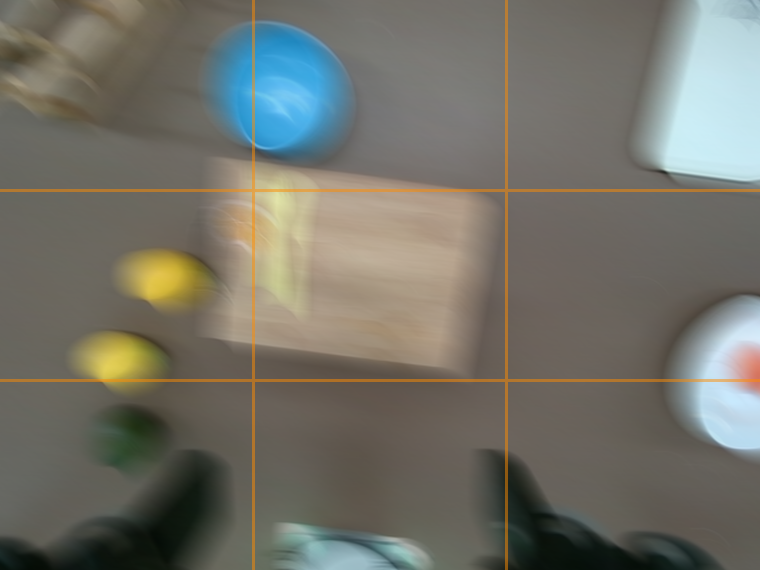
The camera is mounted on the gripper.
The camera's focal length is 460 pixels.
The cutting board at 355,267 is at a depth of 596 millimeters.
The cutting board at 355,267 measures 326 millimeters across.
